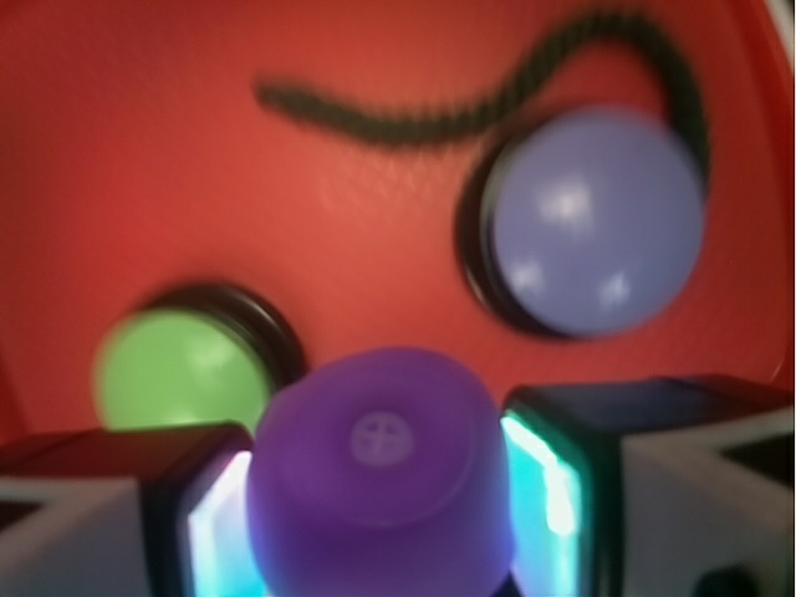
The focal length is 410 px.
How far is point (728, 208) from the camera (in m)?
0.16
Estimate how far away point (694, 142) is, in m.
0.15
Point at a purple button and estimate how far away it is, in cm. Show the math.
Position in the image: (592, 204)
Edge pixels: (501, 278), (694, 164)
Apparent size = sqrt((694 - 501)^2 + (278 - 164)^2) = 224 px
Physical size: about 7.6 cm
Distance = focal length * physical size / apparent size = 410 * 7.6 / 224 = 13.9 cm
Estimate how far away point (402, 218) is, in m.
0.17
